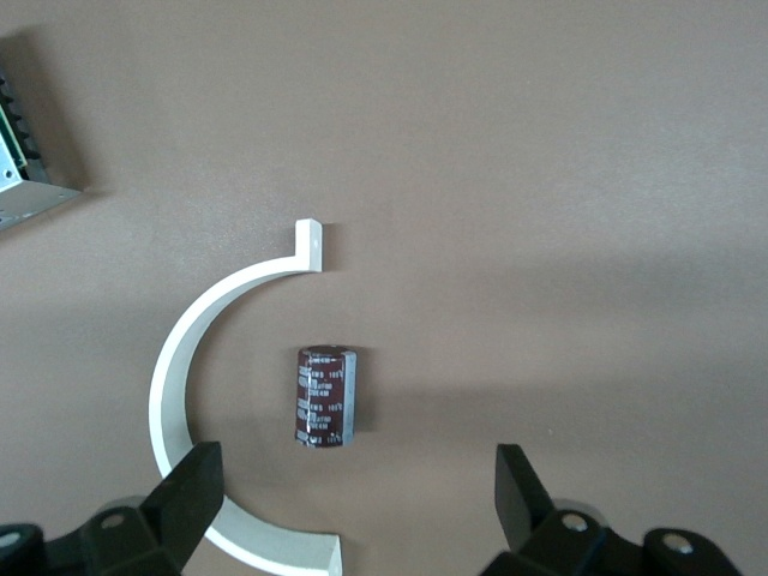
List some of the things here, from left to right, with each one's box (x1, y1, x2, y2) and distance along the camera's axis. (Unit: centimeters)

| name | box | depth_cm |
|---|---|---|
| white curved plastic part | [149, 218, 342, 576] | 24.6 |
| brown cylindrical capacitor | [295, 346, 356, 448] | 22.4 |

